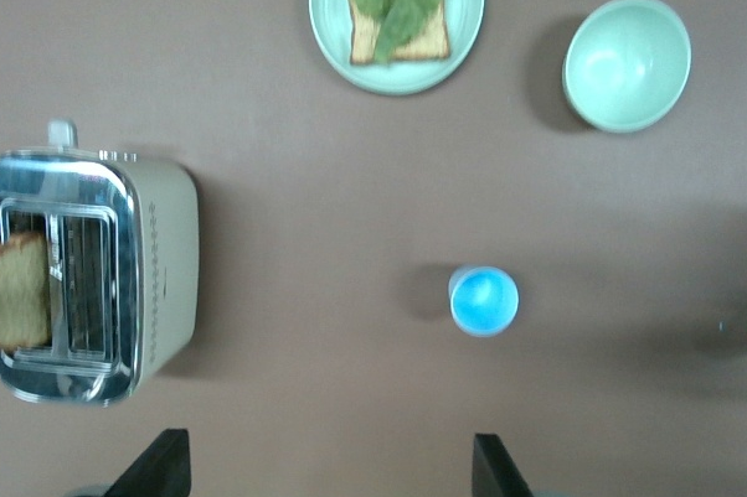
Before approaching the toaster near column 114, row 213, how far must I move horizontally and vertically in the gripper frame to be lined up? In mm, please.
Left: 220 mm, then up: 97 mm.
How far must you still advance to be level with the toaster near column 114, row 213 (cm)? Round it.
29 cm.
